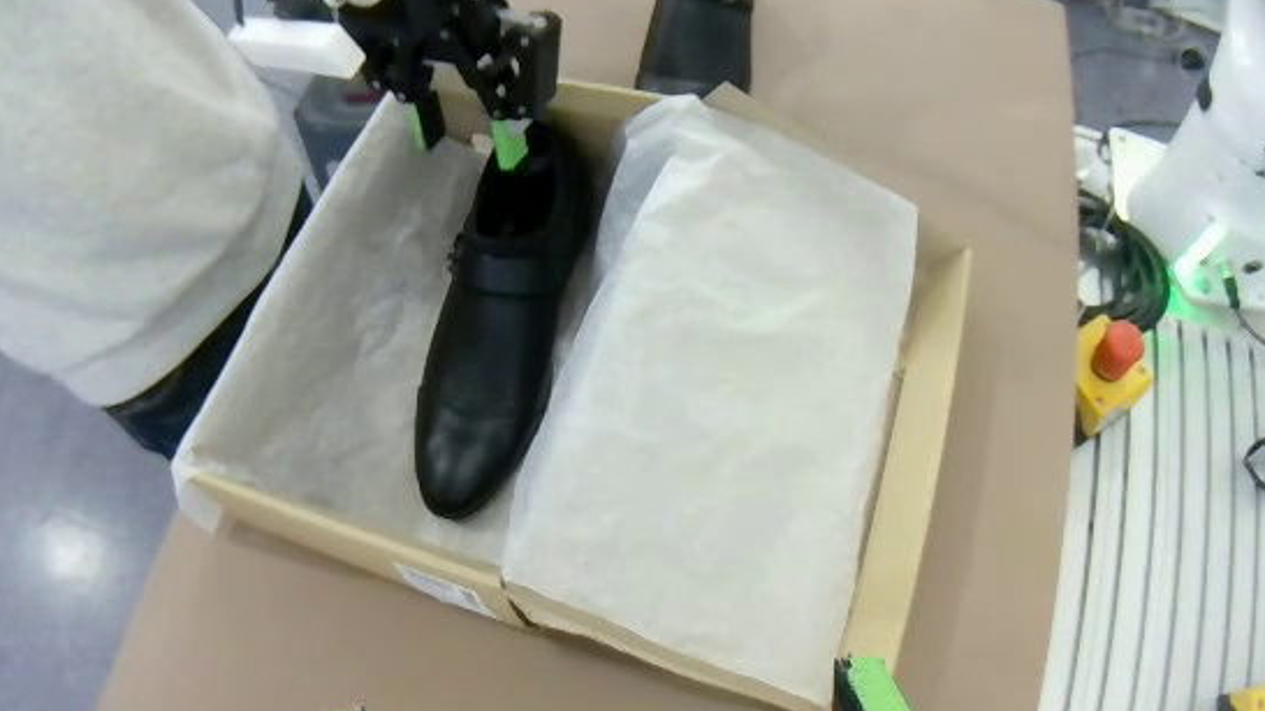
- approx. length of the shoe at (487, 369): 10 inches
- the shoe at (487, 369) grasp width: 3 inches
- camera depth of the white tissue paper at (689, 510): 16 inches
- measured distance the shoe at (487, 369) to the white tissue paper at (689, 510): 6 inches
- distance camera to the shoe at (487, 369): 19 inches
